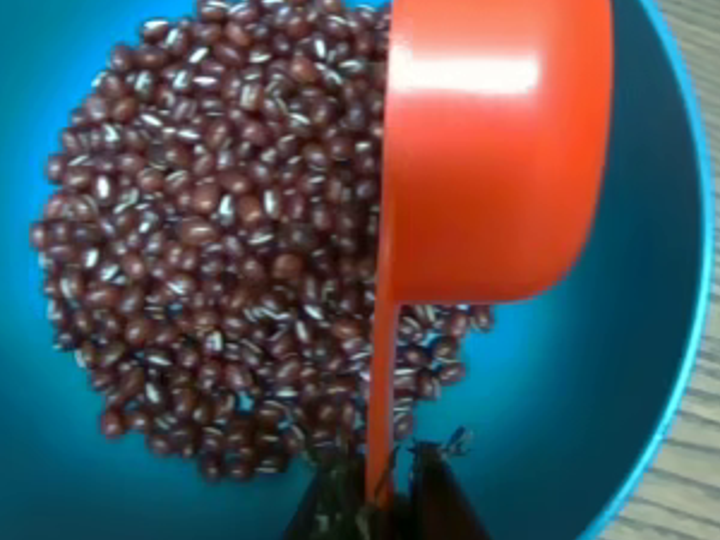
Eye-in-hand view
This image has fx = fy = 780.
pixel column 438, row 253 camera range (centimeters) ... 9.5
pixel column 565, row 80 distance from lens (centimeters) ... 8.8
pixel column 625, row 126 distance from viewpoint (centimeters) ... 15.6
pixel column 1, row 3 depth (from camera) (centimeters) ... 16.6
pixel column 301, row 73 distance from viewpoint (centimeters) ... 19.0
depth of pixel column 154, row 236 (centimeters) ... 19.2
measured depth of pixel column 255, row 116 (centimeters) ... 19.2
